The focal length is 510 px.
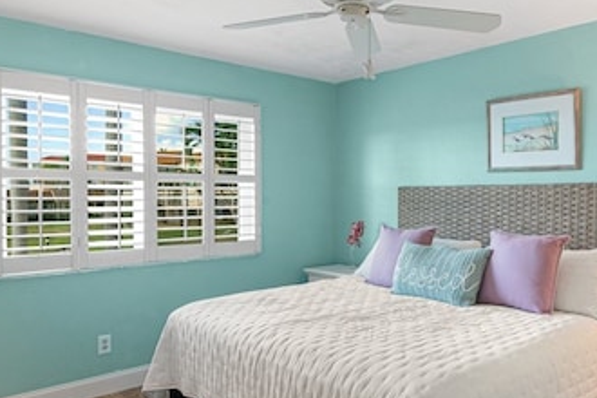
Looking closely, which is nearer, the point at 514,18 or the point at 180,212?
the point at 514,18

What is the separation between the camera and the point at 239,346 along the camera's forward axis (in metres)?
2.40

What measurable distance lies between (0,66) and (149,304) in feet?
6.07

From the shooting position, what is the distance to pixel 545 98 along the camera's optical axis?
11.0ft

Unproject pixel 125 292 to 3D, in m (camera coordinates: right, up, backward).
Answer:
(-1.21, -0.67, -3.85)

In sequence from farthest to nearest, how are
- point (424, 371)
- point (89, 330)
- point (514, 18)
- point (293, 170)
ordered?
1. point (293, 170)
2. point (89, 330)
3. point (514, 18)
4. point (424, 371)

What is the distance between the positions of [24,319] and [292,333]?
6.71 feet

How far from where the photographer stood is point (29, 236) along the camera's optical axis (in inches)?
137

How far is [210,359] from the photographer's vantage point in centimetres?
257

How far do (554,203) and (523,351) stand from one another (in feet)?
5.47

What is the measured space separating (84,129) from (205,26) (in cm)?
108

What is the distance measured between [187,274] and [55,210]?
1.06 m

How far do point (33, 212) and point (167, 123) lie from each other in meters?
1.10

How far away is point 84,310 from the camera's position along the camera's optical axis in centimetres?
368

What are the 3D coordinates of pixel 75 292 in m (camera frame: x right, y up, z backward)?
(-1.48, -0.63, -3.64)

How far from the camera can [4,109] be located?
3.39 m

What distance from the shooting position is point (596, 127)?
313 cm

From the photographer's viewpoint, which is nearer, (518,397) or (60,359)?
(518,397)

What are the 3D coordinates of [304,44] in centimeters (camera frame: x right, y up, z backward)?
(6, 112, -374)

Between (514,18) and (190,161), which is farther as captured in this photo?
(190,161)

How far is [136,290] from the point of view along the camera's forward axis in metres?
3.89

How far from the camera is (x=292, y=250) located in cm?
477

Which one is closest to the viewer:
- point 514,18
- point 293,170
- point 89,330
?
point 514,18
